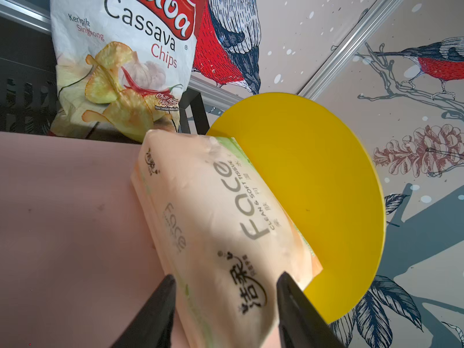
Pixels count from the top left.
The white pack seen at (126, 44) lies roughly 23.6cm from the fingertips.
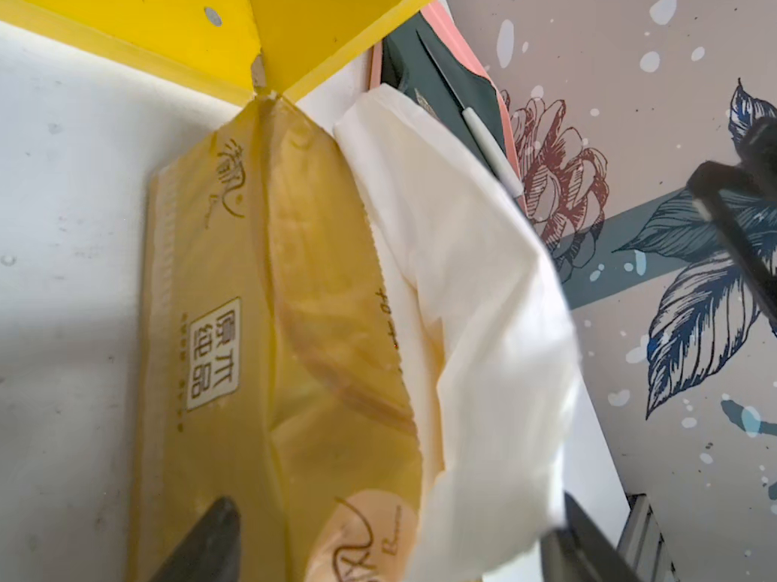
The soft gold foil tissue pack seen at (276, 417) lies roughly 3.8cm from the fingertips.
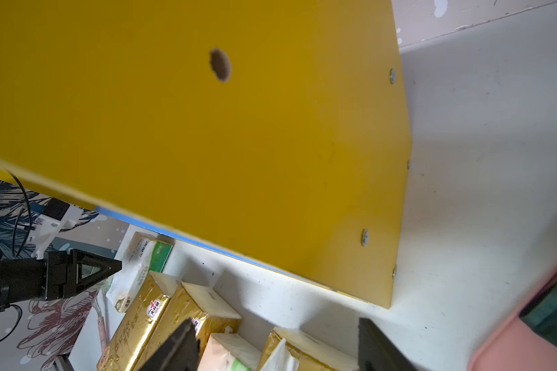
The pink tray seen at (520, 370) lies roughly 22.1cm from the fingertips.
